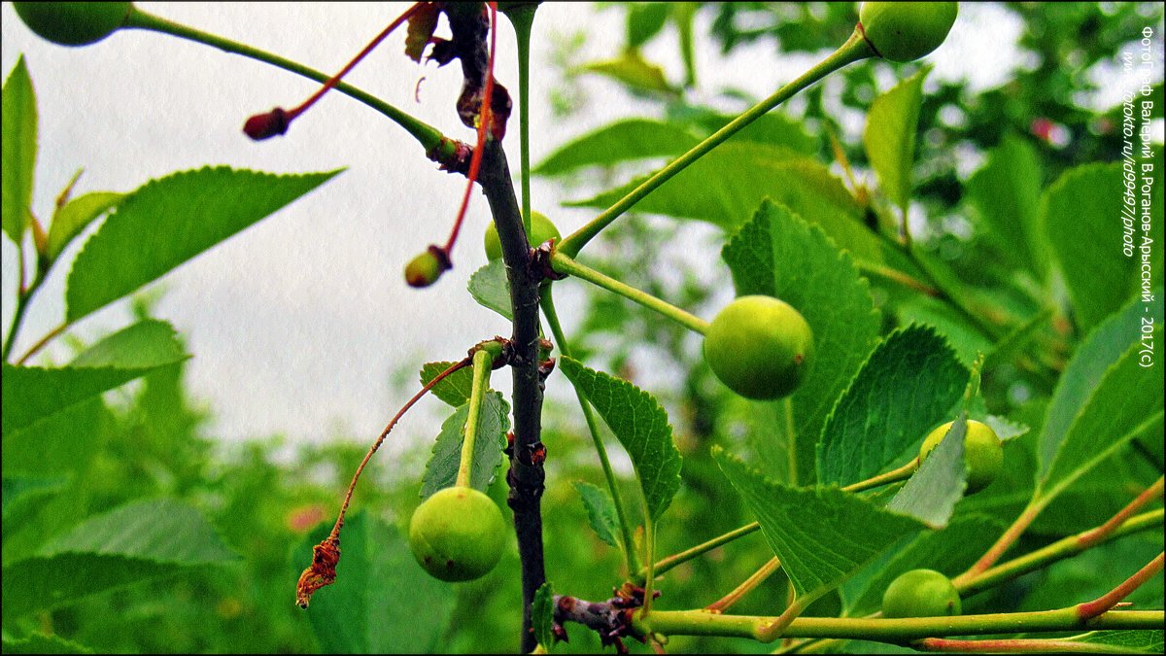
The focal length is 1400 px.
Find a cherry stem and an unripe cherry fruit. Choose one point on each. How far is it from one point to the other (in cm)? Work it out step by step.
Cherry stem: at (384, 434), depth ≈ 16.2 cm
Unripe cherry fruit: at (759, 347), depth ≈ 14.4 cm
Offset across the image ≈ 4.2 cm
Depth offset = 16.2 - 14.4 = 1.8 cm
Straight-line distance = sqrt(offset across the image^2 + depth offset^2) = sqrt(4.2^2 + 1.8^2) = 4.6 cm
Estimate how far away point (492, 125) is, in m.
0.151
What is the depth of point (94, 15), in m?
0.136
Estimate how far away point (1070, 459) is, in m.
0.211
